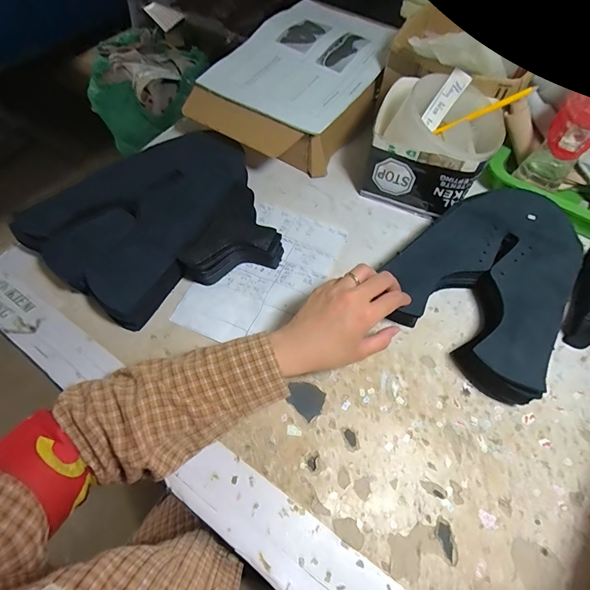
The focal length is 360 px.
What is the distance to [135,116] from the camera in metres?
1.051

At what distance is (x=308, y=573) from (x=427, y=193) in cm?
43.2

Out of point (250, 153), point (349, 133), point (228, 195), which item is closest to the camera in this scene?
point (228, 195)

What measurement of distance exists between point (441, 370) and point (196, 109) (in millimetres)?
472

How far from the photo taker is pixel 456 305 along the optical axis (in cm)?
43.7

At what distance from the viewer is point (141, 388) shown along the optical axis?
0.306m

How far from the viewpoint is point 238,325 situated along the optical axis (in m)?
0.414

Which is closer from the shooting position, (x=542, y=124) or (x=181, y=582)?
(x=181, y=582)

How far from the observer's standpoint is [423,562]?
306 mm

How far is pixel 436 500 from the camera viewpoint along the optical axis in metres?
0.330

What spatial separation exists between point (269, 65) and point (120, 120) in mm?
736

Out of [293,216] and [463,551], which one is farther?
[293,216]

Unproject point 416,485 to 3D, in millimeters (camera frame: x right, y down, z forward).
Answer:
(113, 178, 336)

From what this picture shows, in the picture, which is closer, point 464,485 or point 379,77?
point 464,485

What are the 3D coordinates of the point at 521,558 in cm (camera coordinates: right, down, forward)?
(19.5, 22.8, 31.1)

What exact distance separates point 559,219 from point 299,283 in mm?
320

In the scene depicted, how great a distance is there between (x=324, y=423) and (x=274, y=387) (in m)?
0.078

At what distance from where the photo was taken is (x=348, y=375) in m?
0.387

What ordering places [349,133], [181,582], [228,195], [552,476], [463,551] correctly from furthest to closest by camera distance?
[349,133], [228,195], [552,476], [463,551], [181,582]

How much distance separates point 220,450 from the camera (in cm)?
34.4

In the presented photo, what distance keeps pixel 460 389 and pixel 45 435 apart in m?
0.391

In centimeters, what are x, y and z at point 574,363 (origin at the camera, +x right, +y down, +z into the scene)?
(30.6, 7.5, 40.3)

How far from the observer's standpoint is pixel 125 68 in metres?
1.026
